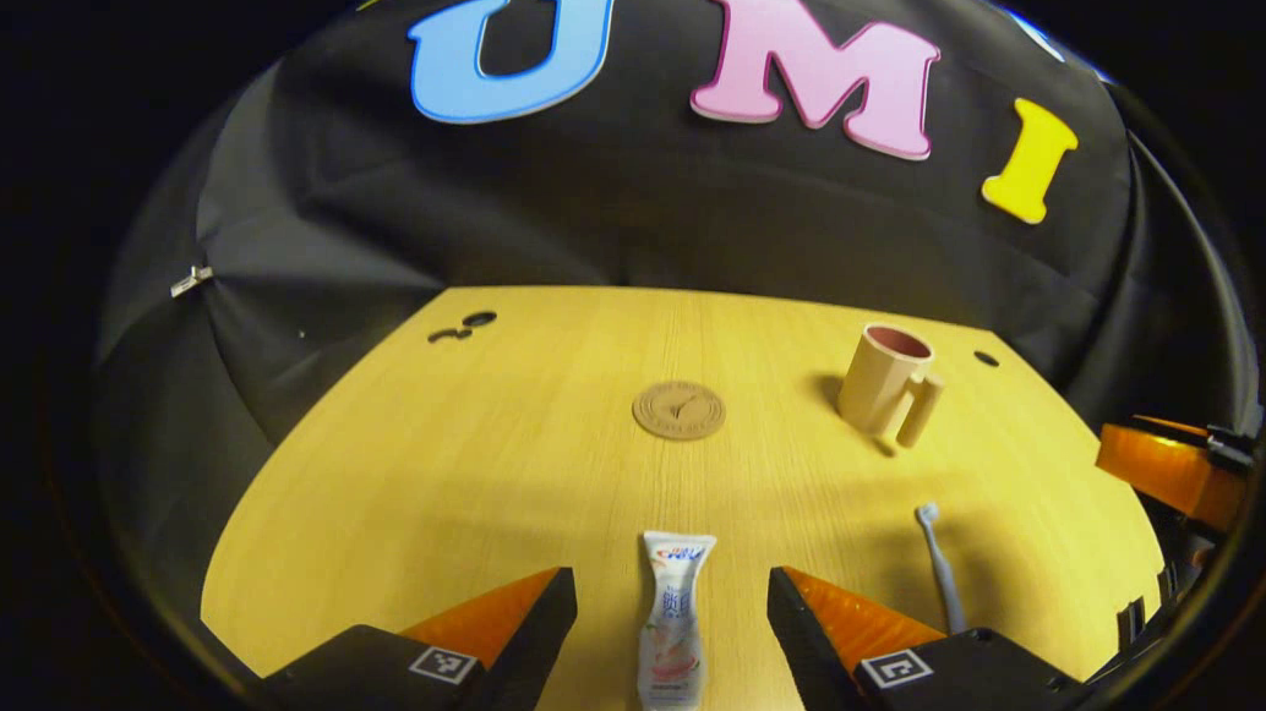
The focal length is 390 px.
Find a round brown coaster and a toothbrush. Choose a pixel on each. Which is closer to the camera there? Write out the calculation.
Round brown coaster: pixel (678, 411), depth ~ 37.8 cm
Toothbrush: pixel (939, 564), depth ~ 24.2 cm
Compare the depths: 24.2 < 37.8
Closer to the camera: toothbrush
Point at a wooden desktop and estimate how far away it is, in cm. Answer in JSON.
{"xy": [483, 468], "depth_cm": 30.0}
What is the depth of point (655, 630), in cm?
19.4
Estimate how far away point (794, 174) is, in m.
0.440
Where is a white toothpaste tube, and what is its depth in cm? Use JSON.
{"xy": [671, 632], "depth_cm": 19.3}
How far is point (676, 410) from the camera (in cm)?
37.8
